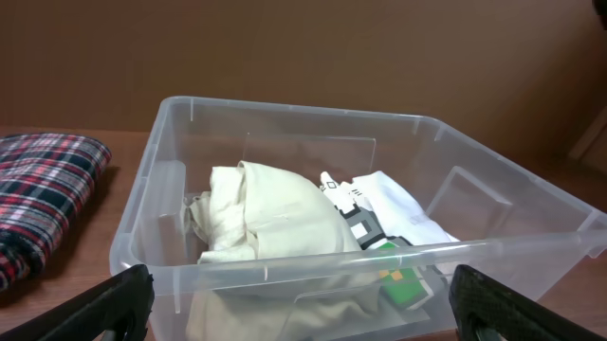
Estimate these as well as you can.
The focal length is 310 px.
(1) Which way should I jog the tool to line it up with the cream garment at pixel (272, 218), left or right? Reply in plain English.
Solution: To center on the cream garment at pixel (272, 218), the arm must translate left.
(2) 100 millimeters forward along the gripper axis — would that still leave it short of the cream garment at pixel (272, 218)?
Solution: Yes
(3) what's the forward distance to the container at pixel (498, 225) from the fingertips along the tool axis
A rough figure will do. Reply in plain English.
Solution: Projected onto the approach axis, the distance from the fingertips to the container at pixel (498, 225) comes to 23 centimeters.
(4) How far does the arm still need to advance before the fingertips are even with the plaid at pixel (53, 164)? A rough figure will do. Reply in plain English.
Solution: Depth-wise, along the approach, the plaid at pixel (53, 164) lies in front of the fingers by 24 centimeters.
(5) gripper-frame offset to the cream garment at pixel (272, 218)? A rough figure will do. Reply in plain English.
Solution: Measured from the fingertips in the end effector's frame, the cream garment at pixel (272, 218) lies 3 centimeters left, 10 centimeters down and 17 centimeters forward.
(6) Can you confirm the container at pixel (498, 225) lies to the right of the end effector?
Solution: Yes
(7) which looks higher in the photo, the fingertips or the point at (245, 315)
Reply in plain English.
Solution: In the photo, the fingertips appear higher than the point at (245, 315).
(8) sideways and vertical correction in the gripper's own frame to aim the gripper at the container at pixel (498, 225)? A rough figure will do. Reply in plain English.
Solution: The sideways and vertical offset from the gripper's axis to the container at pixel (498, 225) is 23 centimeters right and 15 centimeters down.
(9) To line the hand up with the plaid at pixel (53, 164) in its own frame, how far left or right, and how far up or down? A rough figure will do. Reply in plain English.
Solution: In the gripper frame, pointing the fingers straight at the plaid at pixel (53, 164) calls for a shift of 28 centimeters left and 7 centimeters down.
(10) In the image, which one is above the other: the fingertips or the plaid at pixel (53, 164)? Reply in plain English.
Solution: In the image, the plaid at pixel (53, 164) is above the fingertips.
